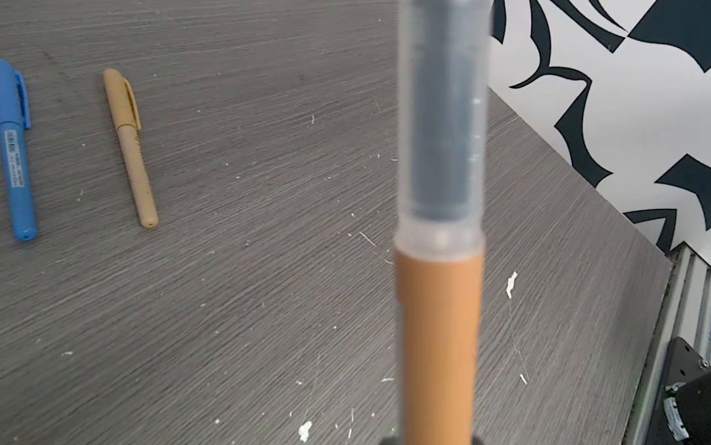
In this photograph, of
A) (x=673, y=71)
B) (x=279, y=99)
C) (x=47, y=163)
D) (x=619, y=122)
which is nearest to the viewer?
(x=47, y=163)

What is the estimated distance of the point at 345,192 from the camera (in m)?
0.405

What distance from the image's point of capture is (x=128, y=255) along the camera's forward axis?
30.5 centimetres

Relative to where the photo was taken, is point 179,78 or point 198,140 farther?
point 179,78

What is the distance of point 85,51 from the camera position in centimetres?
39.3

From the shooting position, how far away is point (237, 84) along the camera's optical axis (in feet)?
1.441

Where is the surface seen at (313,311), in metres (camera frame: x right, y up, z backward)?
(-0.026, -0.059, -0.326)

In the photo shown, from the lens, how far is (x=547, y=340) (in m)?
0.388

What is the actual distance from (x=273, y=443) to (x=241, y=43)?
14.41 inches

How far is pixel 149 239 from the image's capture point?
0.317m

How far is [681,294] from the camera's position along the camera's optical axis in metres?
0.507

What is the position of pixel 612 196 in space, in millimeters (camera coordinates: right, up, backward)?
(407, 38, -640)

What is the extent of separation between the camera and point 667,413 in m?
0.368

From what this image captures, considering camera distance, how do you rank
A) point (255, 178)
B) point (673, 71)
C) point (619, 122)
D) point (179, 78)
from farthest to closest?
point (619, 122), point (673, 71), point (179, 78), point (255, 178)

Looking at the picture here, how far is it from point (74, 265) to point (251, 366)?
0.383 ft

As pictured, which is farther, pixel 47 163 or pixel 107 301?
pixel 47 163

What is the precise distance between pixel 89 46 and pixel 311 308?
276 mm

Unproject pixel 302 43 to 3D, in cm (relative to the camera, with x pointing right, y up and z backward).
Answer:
(-5.5, 19.3, -52.1)

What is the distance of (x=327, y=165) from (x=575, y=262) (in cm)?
29.4

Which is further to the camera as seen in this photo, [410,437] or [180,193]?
[180,193]

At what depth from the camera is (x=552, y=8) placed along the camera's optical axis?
0.606 meters

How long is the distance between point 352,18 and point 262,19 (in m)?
0.138

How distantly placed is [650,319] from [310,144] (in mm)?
417
